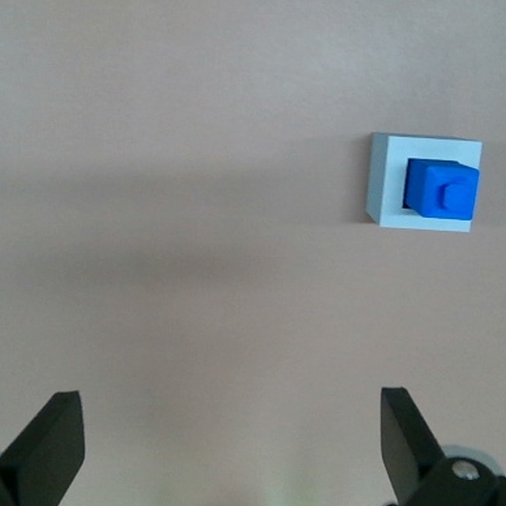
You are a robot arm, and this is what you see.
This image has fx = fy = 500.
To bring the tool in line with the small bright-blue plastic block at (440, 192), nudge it right.
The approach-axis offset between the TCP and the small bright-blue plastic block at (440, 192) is 30.5 centimetres.
